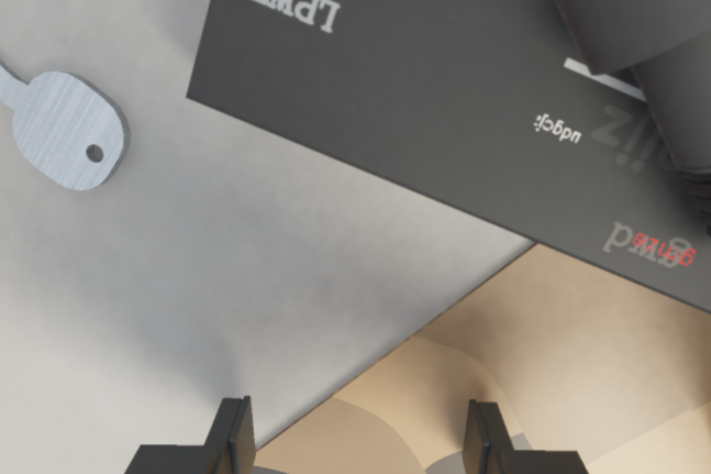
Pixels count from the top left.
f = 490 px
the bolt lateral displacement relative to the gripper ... 40mm to the right
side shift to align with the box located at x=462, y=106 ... 17mm to the right
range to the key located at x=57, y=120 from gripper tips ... 97mm
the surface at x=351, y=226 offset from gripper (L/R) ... 2mm to the left
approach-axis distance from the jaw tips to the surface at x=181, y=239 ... 11mm
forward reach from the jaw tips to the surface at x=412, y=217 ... 8mm
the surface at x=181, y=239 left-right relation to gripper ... left
